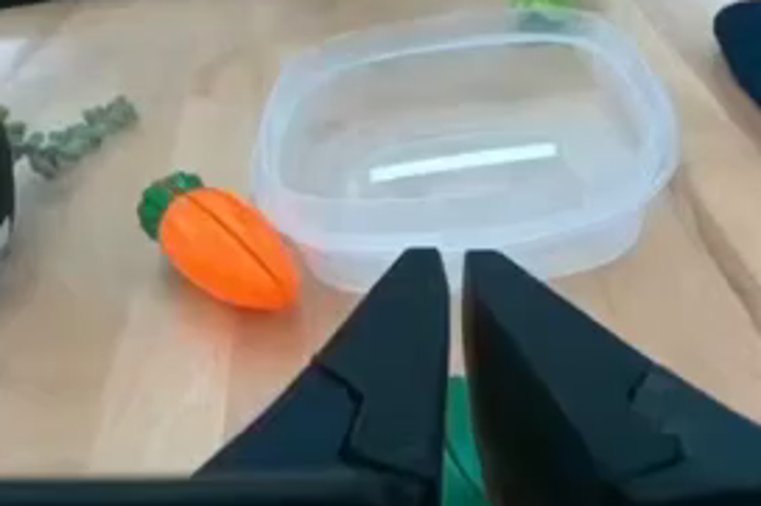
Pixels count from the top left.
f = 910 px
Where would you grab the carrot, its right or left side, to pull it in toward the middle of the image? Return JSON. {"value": "right"}
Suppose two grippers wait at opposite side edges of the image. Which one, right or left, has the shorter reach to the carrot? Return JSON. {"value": "left"}
